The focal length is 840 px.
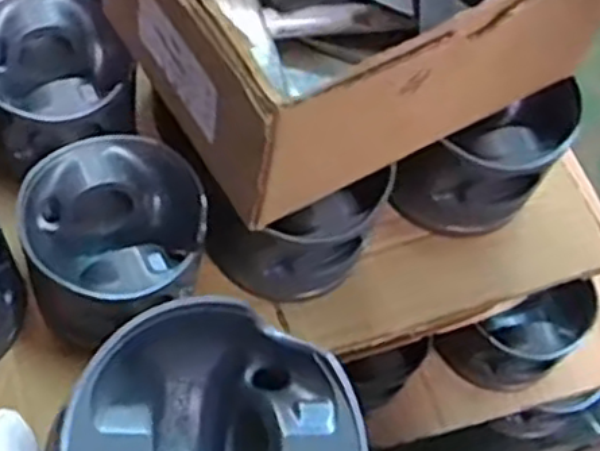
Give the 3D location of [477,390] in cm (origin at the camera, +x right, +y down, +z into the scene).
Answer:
(12.6, 11.9, 62.6)

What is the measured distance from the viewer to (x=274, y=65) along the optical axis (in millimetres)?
412

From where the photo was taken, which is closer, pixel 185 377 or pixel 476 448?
pixel 185 377

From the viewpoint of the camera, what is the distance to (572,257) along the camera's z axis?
500 mm

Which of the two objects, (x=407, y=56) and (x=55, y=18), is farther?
(x=55, y=18)

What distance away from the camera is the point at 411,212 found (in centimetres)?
49.0

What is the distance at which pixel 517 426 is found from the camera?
26.78 inches

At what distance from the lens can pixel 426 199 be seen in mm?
474

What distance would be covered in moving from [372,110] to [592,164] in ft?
4.782

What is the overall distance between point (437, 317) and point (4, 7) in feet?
0.949

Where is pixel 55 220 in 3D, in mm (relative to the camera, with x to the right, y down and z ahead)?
(-123, -3, 411)

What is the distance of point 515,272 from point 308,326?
125mm

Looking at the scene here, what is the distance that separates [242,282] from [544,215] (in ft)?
0.583

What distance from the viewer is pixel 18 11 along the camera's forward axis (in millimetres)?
445

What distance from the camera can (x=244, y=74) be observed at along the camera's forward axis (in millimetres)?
322

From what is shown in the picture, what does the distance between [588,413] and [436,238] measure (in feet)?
0.926

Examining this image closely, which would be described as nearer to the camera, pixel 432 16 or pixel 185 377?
pixel 185 377

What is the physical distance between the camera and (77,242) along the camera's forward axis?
419mm

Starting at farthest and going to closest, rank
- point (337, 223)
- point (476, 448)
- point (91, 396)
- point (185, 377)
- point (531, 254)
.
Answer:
1. point (476, 448)
2. point (531, 254)
3. point (337, 223)
4. point (185, 377)
5. point (91, 396)

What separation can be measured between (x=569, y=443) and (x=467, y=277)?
0.968ft

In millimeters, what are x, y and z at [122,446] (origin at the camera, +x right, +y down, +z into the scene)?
(-49, 61, 225)

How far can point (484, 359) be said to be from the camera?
593 millimetres

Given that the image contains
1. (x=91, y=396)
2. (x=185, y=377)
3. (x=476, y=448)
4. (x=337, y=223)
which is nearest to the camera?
(x=91, y=396)
